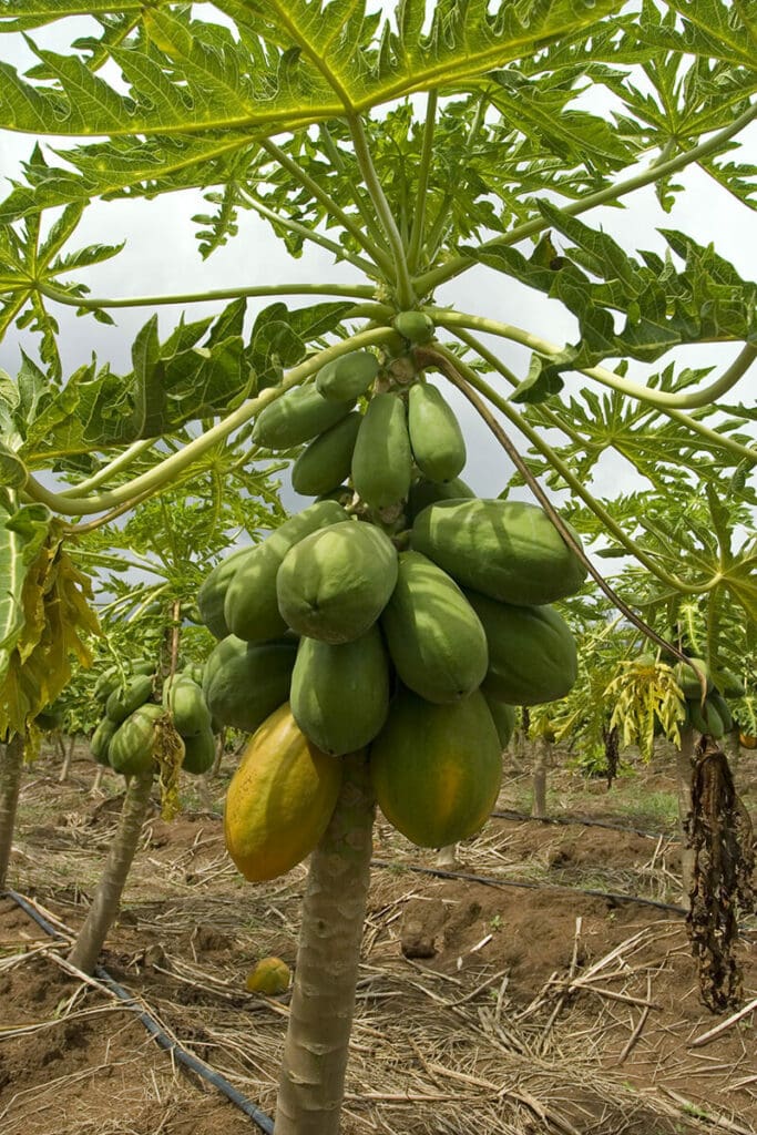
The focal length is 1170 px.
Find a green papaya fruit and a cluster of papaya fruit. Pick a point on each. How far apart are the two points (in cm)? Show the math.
Green papaya fruit: at (499, 549), depth ≈ 153.7 cm
Cluster of papaya fruit: at (379, 622), depth ≈ 156.4 cm
Gap across the image ≈ 18.5 cm
Depth gap = 156.4 - 153.7 = 2.7 cm
Total distance = √(gap across the image² + depth gap²) = √(18.5² + 2.7²) = 18.7 cm
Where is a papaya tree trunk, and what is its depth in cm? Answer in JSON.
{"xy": [113, 877], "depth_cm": 419.9}
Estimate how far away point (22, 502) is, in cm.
141.0
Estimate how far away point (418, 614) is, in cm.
148.4
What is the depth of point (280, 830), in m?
1.489
